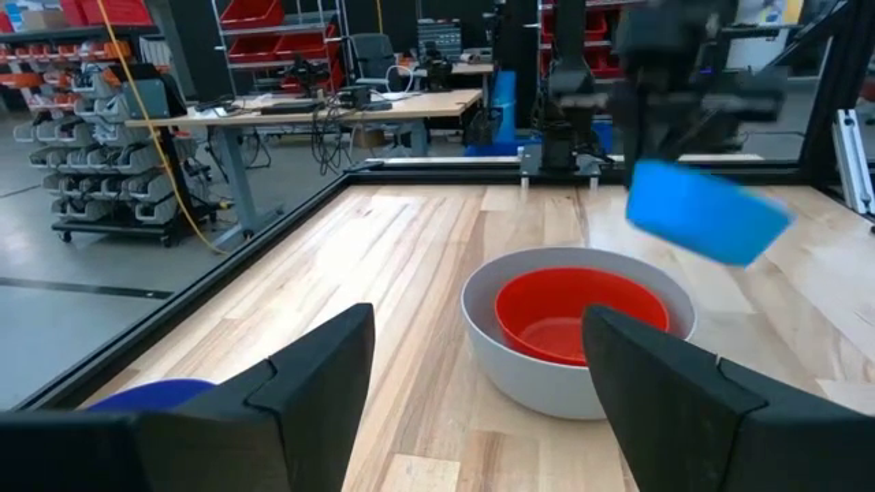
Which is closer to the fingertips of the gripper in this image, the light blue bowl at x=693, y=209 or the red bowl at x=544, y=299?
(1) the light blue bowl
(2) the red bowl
1
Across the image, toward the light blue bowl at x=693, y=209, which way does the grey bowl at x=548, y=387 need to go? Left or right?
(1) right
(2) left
1
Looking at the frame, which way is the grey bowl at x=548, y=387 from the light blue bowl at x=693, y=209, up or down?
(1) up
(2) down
2
